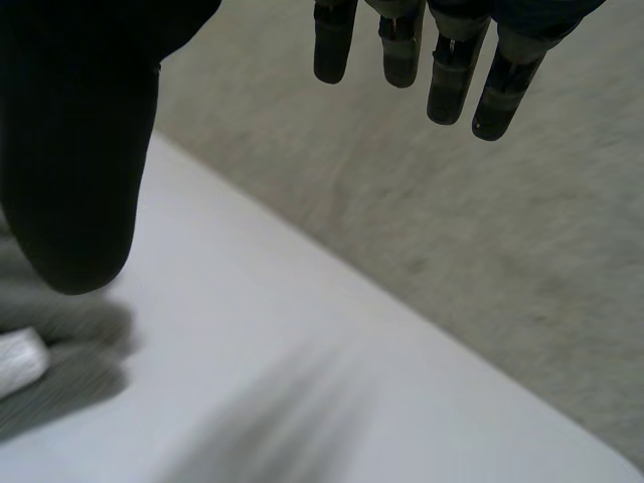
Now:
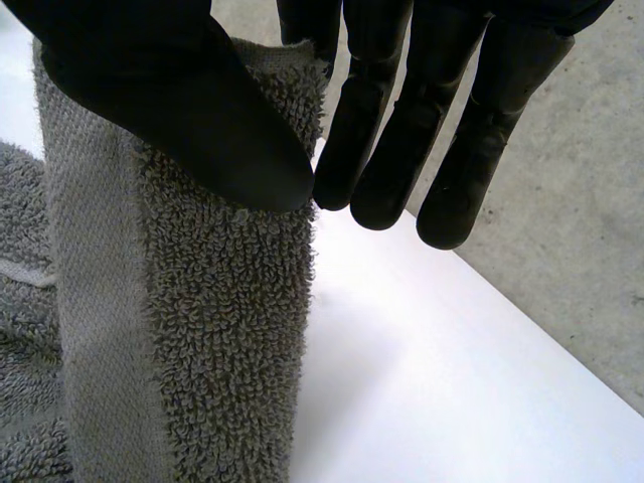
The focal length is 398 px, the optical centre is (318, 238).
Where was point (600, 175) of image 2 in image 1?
[495, 226]
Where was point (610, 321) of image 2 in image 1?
[522, 339]
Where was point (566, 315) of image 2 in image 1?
[490, 338]
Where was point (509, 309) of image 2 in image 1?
[446, 341]
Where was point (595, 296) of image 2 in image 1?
[508, 320]
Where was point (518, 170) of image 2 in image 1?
[435, 227]
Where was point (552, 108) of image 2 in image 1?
[452, 177]
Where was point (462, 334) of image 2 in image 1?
[408, 377]
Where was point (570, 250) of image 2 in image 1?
[483, 286]
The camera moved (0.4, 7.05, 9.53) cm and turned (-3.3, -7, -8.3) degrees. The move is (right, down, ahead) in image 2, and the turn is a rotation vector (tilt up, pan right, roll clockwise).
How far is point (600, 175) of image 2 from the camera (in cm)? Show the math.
In image 1: (495, 226)
Lens distortion: small
Corrected for the turn = (495, 226) rotated by (3.3, 7, 8.3) degrees = (559, 233)
Shift in y = 233 − 175 = 58 px
Pixels from centre = 233 − 238 = -5 px
Depth = (focal length × move down − pixels from centre × move ahead) / shift = (398 × 7.05 − (-5) × 9.53) / 58 = (2805.9 − (-47.65)) / 58 = 2853.55 / 58 = 49.2 cm
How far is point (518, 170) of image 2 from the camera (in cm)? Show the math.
In image 1: (435, 227)
Lens distortion: small
Corrected for the turn = (435, 227) rotated by (3.3, 7, 8.3) degrees = (492, 225)
Shift in y = 225 − 170 = 55 px
Pixels from centre = 225 − 238 = -13 px
Depth = (focal length × move down − pixels from centre × move ahead) / shift = (398 × 7.05 − (-13) × 9.53) / 55 = (2805.9 − (-123.89)) / 55 = 2929.79 / 55 = 53.3 cm
